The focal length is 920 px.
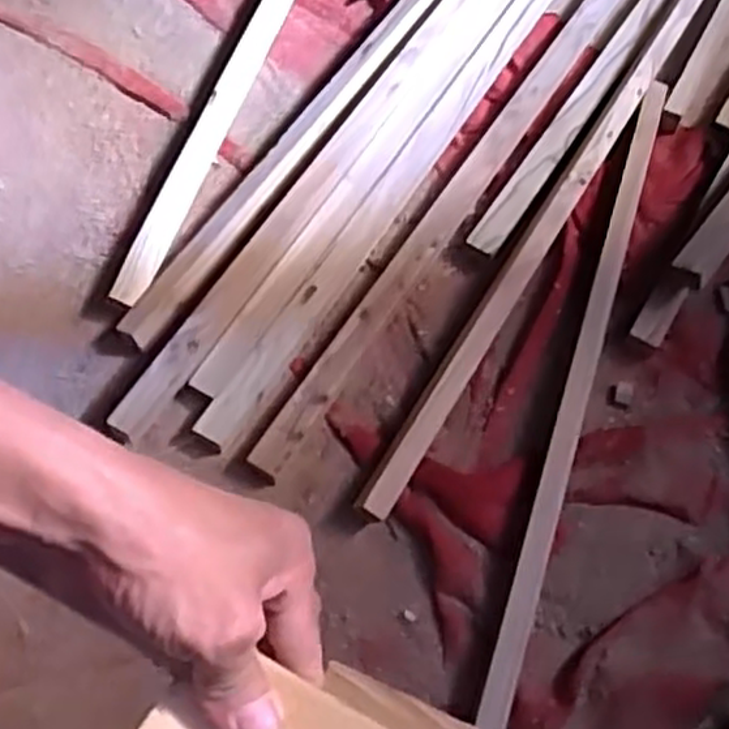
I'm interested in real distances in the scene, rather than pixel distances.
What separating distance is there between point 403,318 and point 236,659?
116.4 cm

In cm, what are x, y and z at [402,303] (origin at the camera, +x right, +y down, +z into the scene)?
(6.2, -10.1, 149.8)

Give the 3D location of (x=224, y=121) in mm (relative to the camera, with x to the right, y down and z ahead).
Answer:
(-258, -450, 1700)

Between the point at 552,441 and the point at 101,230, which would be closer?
the point at 552,441

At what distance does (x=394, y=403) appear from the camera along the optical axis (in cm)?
141.0

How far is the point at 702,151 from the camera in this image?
1670 millimetres

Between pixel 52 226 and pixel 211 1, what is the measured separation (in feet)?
2.085

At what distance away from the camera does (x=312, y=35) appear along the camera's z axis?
182.9cm

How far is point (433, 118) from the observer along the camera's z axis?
165.8cm

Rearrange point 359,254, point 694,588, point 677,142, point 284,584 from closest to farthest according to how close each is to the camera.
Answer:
1. point 284,584
2. point 694,588
3. point 359,254
4. point 677,142

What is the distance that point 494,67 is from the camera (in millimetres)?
1732

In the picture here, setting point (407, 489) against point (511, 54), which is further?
point (511, 54)

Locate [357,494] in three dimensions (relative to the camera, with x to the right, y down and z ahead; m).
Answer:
(-0.008, 0.181, 1.295)

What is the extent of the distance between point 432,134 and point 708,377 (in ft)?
2.134

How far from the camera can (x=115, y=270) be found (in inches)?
58.48

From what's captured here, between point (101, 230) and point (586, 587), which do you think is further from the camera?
point (101, 230)

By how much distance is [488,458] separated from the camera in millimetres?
1365

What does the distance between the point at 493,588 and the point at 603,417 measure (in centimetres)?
31.6

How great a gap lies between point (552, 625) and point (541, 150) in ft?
2.703

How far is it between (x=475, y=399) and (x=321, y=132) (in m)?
0.565

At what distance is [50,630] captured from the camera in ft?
4.260

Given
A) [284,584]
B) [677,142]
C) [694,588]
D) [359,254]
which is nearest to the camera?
[284,584]

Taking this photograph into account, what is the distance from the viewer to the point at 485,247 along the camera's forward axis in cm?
154.0
